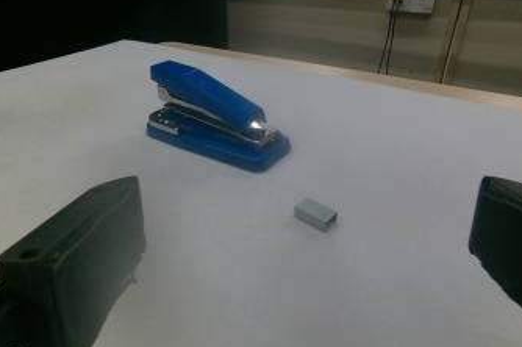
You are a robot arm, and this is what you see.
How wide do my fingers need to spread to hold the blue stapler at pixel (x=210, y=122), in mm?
60 mm
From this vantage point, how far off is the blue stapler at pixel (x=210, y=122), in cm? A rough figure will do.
28 cm
